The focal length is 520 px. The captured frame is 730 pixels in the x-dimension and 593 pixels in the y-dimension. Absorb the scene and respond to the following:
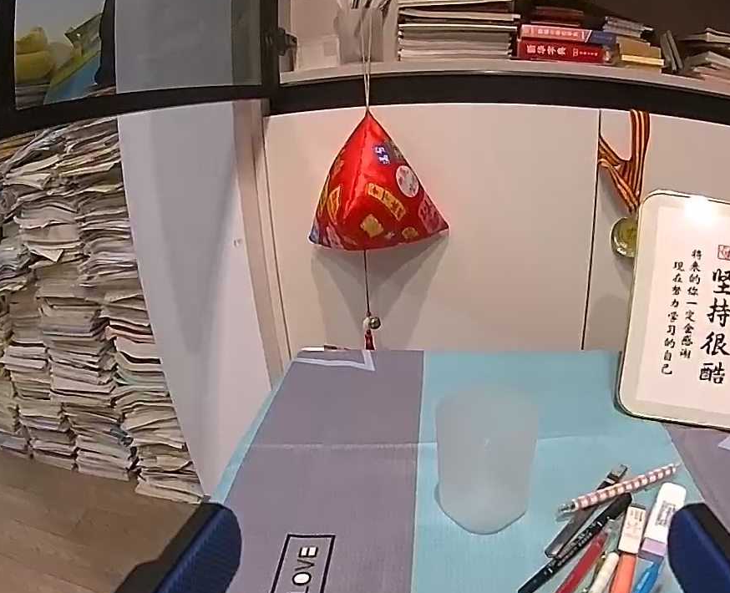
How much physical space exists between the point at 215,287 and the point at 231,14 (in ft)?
1.449

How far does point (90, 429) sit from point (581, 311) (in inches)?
47.34

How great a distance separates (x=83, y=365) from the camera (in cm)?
111.3

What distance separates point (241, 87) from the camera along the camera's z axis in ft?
2.243

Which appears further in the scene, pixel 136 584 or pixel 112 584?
pixel 112 584

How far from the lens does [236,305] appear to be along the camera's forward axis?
849 mm

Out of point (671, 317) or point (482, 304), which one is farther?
point (482, 304)

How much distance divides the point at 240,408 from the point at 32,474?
90.3cm

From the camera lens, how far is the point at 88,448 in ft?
3.998

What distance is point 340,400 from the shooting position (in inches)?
21.84

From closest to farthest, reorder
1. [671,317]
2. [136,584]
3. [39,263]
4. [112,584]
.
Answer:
[136,584], [671,317], [112,584], [39,263]

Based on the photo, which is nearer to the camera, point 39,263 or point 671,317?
point 671,317

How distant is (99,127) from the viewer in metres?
0.880

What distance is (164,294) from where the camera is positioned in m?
0.871

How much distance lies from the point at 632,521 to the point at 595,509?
39mm

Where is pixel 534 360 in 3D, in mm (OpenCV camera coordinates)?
(207, 77, 600)

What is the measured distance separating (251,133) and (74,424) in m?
0.935

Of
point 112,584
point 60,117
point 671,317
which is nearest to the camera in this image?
point 60,117

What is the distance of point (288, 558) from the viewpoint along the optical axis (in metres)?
0.350

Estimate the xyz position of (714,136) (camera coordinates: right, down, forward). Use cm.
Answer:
(52.7, -27.3, 63.9)

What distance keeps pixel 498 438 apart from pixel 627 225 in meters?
0.549

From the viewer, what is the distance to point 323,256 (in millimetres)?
853

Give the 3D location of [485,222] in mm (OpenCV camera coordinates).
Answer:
(184, -117, 776)
